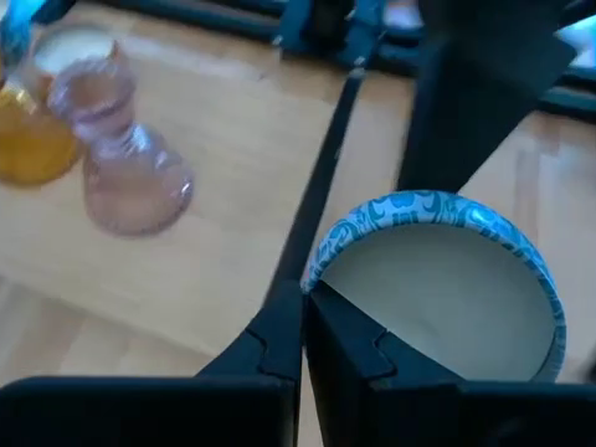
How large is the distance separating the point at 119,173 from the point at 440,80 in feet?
0.609

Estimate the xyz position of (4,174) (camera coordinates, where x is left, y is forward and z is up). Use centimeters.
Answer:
(19.4, 24.8, 3.3)

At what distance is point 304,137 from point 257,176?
49mm

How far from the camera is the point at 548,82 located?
0.438 feet

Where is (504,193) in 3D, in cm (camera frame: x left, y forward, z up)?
(-23.2, 47.4, 3.4)

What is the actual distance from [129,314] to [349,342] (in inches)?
7.49

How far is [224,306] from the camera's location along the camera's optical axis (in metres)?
0.234

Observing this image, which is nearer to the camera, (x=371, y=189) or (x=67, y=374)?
(x=67, y=374)

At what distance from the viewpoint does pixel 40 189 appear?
25.5 centimetres

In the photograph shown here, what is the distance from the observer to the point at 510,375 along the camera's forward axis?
111 millimetres

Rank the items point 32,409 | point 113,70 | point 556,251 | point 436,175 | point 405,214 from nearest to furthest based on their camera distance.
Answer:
point 32,409
point 405,214
point 436,175
point 113,70
point 556,251

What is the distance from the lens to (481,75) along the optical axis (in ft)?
0.425

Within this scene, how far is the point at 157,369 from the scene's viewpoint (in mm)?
349

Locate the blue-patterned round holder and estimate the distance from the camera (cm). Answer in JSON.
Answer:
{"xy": [446, 292], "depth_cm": 11.5}

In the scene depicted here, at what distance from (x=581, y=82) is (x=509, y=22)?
1.706ft

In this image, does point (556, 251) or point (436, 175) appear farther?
point (556, 251)

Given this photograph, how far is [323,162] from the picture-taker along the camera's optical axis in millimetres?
288

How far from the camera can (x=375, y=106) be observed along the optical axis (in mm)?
520
